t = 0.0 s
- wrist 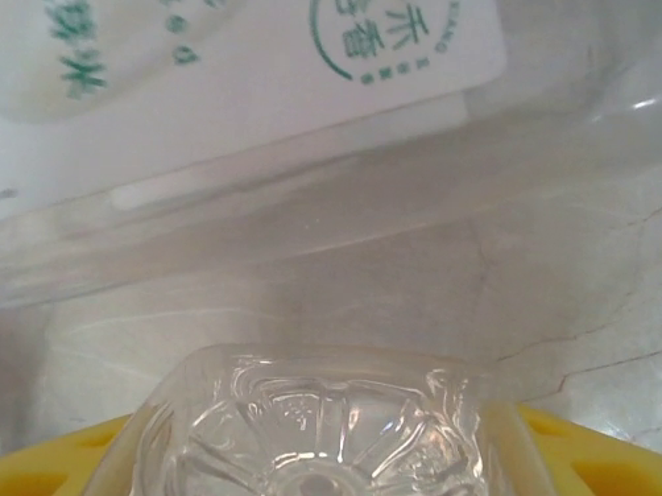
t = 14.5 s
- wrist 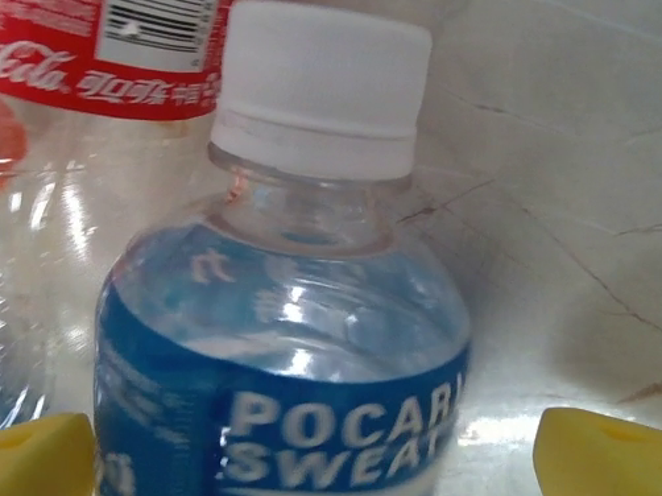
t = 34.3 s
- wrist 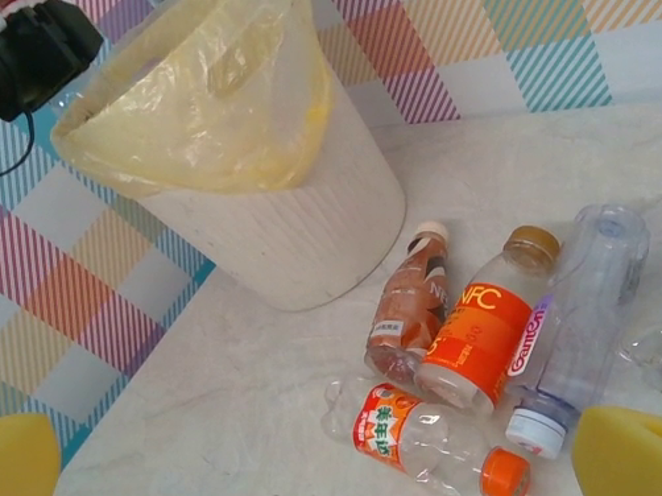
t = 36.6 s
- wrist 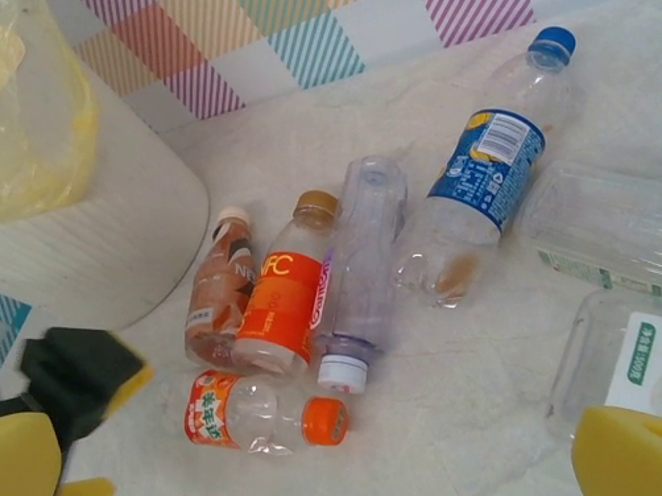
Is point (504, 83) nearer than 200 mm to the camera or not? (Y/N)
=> N
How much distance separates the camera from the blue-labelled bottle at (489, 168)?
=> ~346 mm
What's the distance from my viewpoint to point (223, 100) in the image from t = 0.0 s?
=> ~64 mm
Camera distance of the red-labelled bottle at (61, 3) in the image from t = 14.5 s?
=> ~69 mm
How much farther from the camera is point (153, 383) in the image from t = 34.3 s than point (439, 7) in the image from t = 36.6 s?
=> 170 mm
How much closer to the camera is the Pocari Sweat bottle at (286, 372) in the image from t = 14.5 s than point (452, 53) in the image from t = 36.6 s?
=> 444 mm
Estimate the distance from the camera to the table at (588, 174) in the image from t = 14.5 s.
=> ~95 mm
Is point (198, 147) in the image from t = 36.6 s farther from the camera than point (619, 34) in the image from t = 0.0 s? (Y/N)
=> Y
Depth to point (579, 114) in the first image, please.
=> ~100 mm
